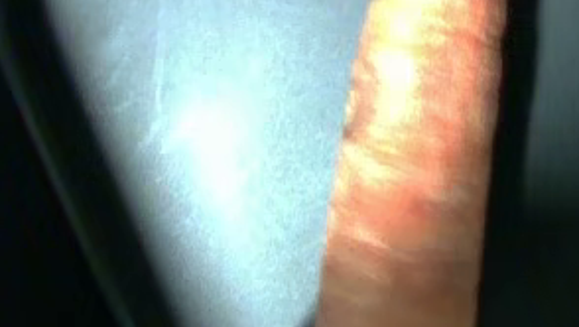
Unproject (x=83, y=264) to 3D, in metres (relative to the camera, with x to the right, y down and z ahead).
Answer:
(-0.032, 0.017, 0.108)

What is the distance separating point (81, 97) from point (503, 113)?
0.205 ft

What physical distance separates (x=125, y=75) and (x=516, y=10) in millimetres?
57

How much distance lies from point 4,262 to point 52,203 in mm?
12

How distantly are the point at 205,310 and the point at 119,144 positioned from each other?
1.16 inches

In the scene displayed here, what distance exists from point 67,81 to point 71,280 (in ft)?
0.100

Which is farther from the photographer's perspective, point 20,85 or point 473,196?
point 20,85

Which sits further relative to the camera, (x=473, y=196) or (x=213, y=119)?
(x=213, y=119)

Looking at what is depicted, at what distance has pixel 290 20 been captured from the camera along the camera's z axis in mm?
91

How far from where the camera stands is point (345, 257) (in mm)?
76

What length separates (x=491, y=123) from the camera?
74 millimetres

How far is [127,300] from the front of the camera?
4.33 inches

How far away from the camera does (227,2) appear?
0.306 feet

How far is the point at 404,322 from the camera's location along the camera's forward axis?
0.237ft

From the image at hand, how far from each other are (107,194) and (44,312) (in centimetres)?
2.0

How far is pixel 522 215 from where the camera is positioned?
87 millimetres

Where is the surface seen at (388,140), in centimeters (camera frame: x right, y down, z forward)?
(1.2, -0.3, 7.3)

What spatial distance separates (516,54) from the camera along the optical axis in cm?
8.3

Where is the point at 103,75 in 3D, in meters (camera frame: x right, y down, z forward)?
(-0.027, -0.013, 0.101)

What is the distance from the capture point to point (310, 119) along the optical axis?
94mm

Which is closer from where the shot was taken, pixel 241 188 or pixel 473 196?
pixel 473 196
